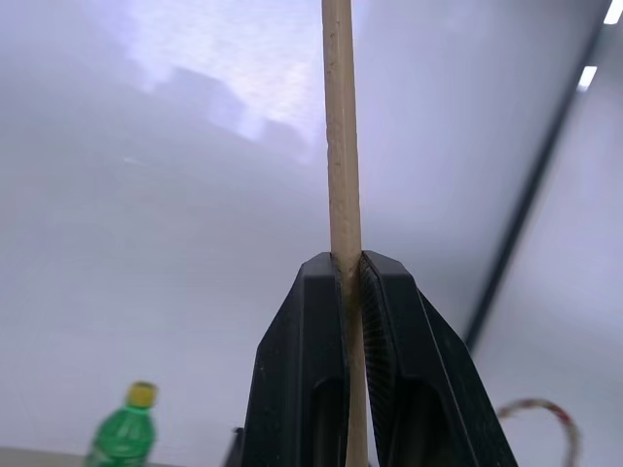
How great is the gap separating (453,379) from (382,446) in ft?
0.065

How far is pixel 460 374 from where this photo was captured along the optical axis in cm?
6.4

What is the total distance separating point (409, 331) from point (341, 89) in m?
0.061

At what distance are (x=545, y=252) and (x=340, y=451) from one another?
2.880 feet

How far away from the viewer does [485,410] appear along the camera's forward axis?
60 mm

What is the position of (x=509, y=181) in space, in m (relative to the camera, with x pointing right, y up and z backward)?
(0.416, 0.122, -0.807)

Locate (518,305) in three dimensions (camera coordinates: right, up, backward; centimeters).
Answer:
(43.0, -13.8, -79.8)

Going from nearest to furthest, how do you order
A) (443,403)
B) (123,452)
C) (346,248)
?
(443,403), (346,248), (123,452)

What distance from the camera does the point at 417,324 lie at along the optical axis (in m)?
0.069

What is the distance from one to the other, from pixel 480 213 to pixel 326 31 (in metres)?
0.784

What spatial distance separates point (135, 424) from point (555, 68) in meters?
0.985

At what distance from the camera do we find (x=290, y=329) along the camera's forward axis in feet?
0.226

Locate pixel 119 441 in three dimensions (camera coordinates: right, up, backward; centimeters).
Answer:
(-21.2, -22.3, -42.2)

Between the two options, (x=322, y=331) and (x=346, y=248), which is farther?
(x=346, y=248)

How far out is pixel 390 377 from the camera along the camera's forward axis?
64 mm

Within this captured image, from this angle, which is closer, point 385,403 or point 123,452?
point 385,403

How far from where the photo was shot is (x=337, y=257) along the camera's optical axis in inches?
3.78

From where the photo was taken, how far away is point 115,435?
0.422 meters

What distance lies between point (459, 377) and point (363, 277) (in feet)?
0.104

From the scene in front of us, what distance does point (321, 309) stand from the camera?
0.071 meters

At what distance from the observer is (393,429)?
64 millimetres

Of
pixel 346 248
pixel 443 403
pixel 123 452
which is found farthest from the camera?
pixel 123 452

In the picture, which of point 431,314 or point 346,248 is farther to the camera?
point 346,248
